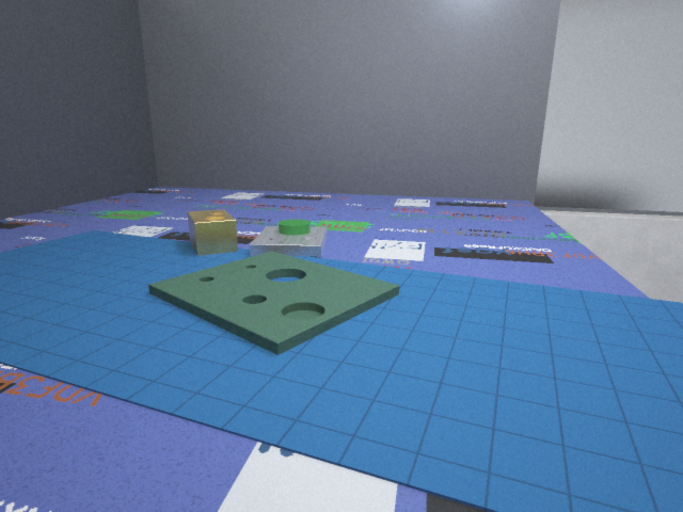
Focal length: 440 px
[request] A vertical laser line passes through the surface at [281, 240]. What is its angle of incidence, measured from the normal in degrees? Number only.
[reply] 2
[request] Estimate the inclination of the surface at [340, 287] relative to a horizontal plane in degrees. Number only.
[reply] 0
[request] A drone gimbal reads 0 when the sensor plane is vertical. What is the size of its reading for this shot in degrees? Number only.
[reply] 16
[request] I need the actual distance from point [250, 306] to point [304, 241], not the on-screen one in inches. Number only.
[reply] 7
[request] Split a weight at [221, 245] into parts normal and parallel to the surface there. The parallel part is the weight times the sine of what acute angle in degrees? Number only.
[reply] 90
